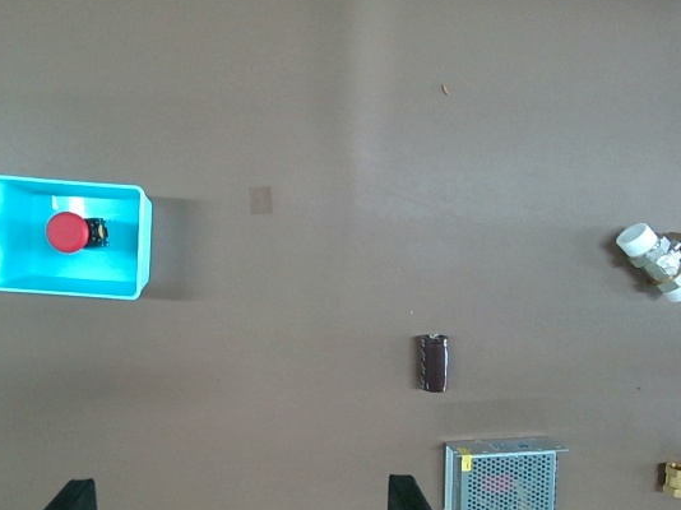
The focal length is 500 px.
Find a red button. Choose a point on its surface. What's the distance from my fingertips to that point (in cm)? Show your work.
Where the fingertips would meet: at (245, 489), depth ≈ 16.4 cm
Red button: at (66, 230), depth ≈ 45.2 cm
Forward = object depth - fingertip depth = 45.2 - 16.4 = 28.8 cm
Right of the fingertips ≈ -18.3 cm
Down from the fingertips ≈ -12.9 cm
Straight-line distance = √(forward² + right² + down²) = √(28.8² + (-18.3)² + (-12.9)²) = 36.5 cm
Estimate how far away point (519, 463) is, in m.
0.553
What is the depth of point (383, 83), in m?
0.526
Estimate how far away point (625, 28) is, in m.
0.529
